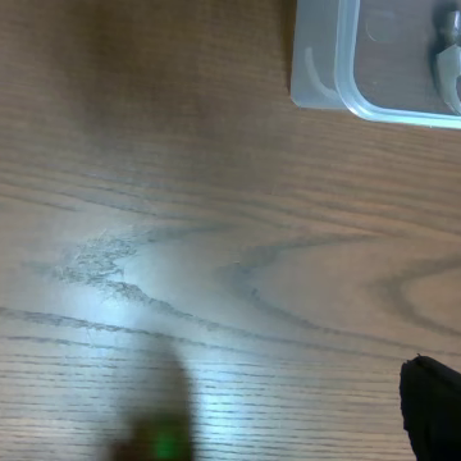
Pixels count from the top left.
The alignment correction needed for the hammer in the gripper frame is 16.4 centimetres to the right and 5.3 centimetres up.
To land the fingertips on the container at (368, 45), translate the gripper 10.3 centimetres to the right, 6.3 centimetres up and 20.8 centimetres forward.
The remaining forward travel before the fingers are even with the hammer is 21.3 centimetres.
